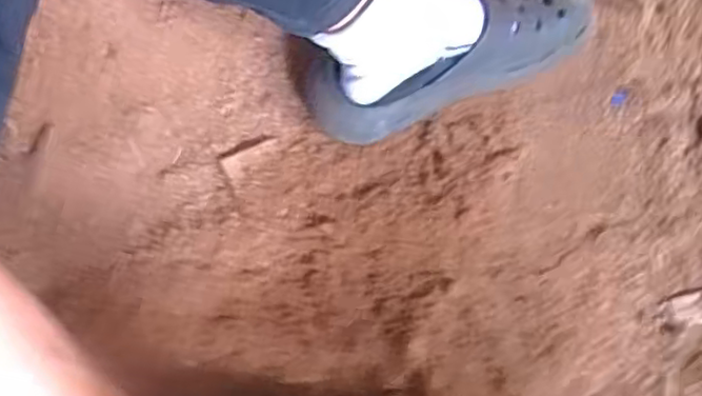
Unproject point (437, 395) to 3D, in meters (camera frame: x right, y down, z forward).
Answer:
(0.065, 0.147, 0.555)

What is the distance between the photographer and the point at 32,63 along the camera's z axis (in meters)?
0.637

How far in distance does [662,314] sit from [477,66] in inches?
9.95

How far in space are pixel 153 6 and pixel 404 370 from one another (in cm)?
38.9

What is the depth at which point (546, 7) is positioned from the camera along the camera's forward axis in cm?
61.2

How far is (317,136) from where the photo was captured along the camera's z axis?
630 mm

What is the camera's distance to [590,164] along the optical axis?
2.093 feet

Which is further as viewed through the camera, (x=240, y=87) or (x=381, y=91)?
(x=240, y=87)

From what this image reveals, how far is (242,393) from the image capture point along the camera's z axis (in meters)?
0.560

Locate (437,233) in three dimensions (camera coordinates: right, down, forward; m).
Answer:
(0.071, 0.028, 0.598)

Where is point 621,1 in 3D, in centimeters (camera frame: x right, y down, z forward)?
(25.3, -18.4, 67.0)

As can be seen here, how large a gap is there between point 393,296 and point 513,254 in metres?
0.107

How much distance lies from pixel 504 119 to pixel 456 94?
0.203ft

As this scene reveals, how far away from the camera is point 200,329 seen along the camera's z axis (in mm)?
576

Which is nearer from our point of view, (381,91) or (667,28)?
(381,91)

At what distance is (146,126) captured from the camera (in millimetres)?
628

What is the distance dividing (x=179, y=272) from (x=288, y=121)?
0.160 m

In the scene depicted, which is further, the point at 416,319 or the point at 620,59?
the point at 620,59

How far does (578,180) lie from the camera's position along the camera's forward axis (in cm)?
63.3

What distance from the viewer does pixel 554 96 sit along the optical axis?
25.57 inches

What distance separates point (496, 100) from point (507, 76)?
2.9cm
